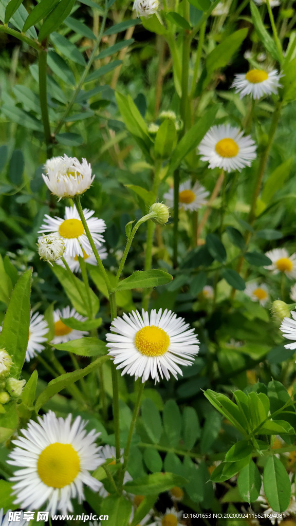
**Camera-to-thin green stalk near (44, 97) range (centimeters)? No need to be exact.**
16 cm

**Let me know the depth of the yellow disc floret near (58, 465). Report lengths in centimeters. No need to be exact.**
11 cm

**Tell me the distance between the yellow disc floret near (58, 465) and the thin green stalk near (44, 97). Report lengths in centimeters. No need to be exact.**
10 cm

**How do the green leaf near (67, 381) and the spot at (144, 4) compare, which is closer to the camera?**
the green leaf near (67, 381)

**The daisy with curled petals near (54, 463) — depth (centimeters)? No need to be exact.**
11 cm

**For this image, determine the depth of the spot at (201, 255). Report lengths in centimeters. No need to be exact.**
18 cm

